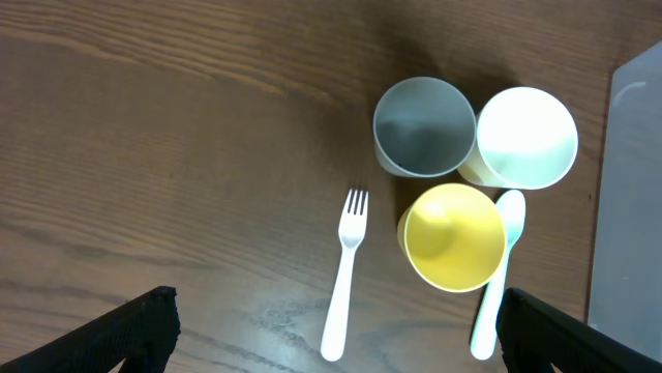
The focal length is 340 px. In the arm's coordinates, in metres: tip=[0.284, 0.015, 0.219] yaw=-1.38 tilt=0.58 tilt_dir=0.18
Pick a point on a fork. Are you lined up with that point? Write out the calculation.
Fork: pixel (355, 211)
Going straight down, the gripper lands at: (330, 250)
Offset right in the picture ≈ 0.023 m
Offset up in the picture ≈ 0.037 m
Picture right, in the arm's axes = (cos(yaw), sin(yaw)) = (cos(-1.38), sin(-1.38)) = (0.190, -0.982)
Picture up, in the arm's axes = (-sin(yaw), cos(yaw)) = (0.982, 0.190)
Move = offset right × picture right + offset up × picture up = 0.023 × (0.190, -0.982) + 0.037 × (0.982, 0.190) = (0.041, -0.016) m
Target = tip + move = (0.284, 0.015) + (0.041, -0.016) = (0.325, -0.001) m
Length of the move = √(0.041² + (-0.016)²) = 0.044 m
Lined up (within 0.02 m)? 0.044 ≥ 0.02, so no
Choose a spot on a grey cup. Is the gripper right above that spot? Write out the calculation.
Grey cup: pixel (424, 120)
Going straight down, the gripper lands at: (330, 250)
Offset right in the picture ≈ 0.088 m
Offset up in the picture ≈ 0.122 m
Picture right, in the arm's axes = (cos(yaw), sin(yaw)) = (cos(-1.38), sin(-1.38)) = (0.190, -0.982)
Picture up, in the arm's axes = (-sin(yaw), cos(yaw)) = (0.982, 0.190)
Move = offset right × picture right + offset up × picture up = 0.088 × (0.190, -0.982) + 0.122 × (0.982, 0.190) = (0.137, -0.063) m
Target = tip + move = (0.284, 0.015) + (0.137, -0.063) = (0.421, -0.048) m
Length of the move = √(0.137² + (-0.063)²) = 0.151 m
Lined up (within 0.02 m)? 0.151 ≥ 0.02, so no
